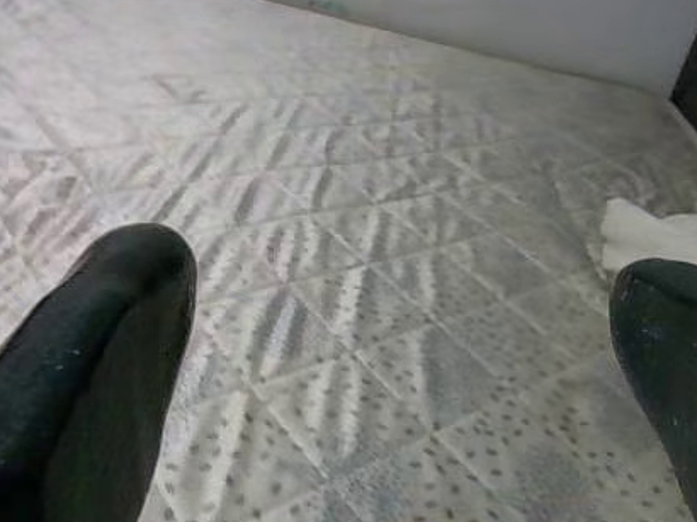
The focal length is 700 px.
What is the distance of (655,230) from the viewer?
0.697 m

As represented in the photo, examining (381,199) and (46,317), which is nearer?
(46,317)

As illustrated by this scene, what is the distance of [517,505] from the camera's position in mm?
492

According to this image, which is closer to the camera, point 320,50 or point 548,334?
point 548,334

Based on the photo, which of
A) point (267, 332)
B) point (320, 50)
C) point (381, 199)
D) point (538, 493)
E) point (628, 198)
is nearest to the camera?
point (538, 493)

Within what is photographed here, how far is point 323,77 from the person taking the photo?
1096 millimetres

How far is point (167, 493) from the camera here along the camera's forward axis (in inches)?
17.49

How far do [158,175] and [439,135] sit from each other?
0.433 meters

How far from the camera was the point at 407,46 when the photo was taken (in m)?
1.330

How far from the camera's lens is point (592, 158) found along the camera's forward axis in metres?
1.054

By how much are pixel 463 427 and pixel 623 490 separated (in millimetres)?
129

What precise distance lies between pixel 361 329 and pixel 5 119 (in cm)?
49.3

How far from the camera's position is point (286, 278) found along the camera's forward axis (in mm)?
650

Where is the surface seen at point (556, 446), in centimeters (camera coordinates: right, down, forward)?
(16.5, 14.7, 54.7)

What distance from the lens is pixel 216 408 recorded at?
1.662ft

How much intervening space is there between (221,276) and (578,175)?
0.590 metres

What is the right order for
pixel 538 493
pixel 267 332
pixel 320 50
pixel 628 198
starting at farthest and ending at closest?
pixel 320 50, pixel 628 198, pixel 267 332, pixel 538 493

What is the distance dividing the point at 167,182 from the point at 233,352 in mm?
267

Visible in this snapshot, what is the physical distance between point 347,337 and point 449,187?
341 millimetres

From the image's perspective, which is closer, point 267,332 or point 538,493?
point 538,493

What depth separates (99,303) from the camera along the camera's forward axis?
0.247ft

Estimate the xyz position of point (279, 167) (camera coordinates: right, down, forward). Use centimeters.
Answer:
(-8.2, -11.2, 82.5)

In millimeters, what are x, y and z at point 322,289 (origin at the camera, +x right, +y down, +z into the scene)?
(-24, 26, 646)
